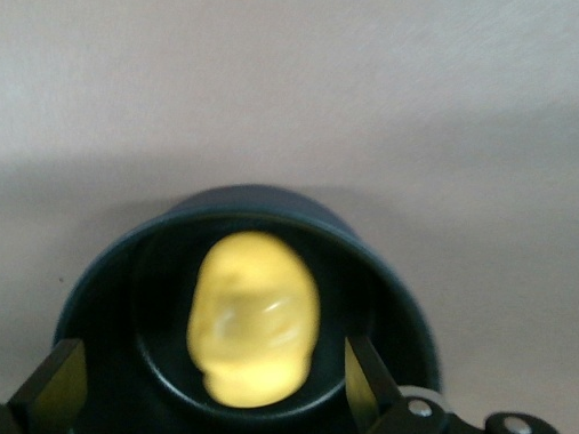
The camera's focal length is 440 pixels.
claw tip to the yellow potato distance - 6.1 cm.
